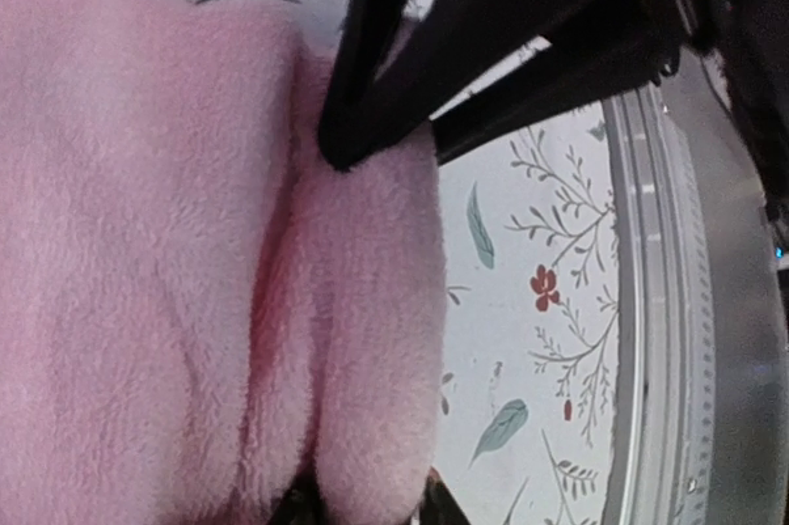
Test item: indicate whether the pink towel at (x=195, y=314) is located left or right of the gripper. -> Left
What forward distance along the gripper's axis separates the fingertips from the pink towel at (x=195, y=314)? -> 1.4 cm
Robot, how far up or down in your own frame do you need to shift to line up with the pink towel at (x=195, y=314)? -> Up: 4.1 cm
